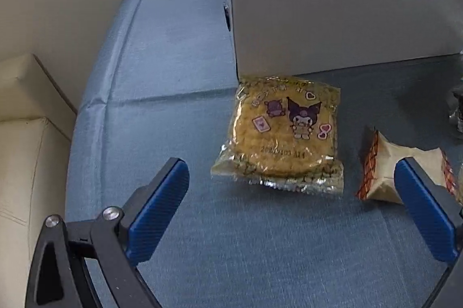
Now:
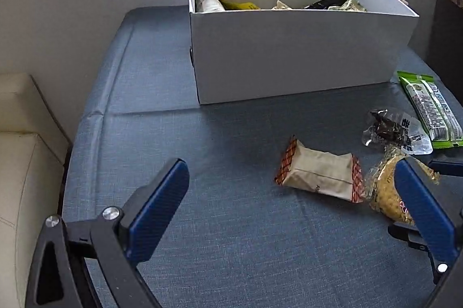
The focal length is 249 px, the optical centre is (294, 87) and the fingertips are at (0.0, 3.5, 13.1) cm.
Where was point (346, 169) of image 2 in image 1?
[441, 170]
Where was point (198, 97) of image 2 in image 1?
[237, 68]
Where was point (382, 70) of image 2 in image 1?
[454, 39]
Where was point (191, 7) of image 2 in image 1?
out of view
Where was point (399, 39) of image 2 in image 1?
out of view
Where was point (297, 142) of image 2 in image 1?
[379, 136]
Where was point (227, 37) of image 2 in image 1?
out of view
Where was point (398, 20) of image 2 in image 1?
out of view
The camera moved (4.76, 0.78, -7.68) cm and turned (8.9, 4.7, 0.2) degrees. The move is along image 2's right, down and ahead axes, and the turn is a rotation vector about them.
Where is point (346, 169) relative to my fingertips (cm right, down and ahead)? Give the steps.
In image 1: (441, 170)
Lens distortion: too large to triangulate
Estimated depth ≈ 23.5 cm
Right of the camera ≈ 5.3 cm
Down from the camera ≈ 8.1 cm
Offset = (right, down, depth) - fingertips = (5.3, 8.1, 23.5) - (0.0, 3.5, 13.1) = (5.3, 4.6, 10.4) cm
Between the fingers? no
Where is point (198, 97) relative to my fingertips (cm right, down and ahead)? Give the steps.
In image 1: (237, 68)
Lens distortion: too large to triangulate
Estimated depth ≈ 27.5 cm
Right of the camera ≈ -11.1 cm
Down from the camera ≈ 1.1 cm
Offset = (right, down, depth) - fingertips = (-11.1, 1.1, 27.5) - (0.0, 3.5, 13.1) = (-11.1, -2.4, 14.4) cm
Between the fingers? no
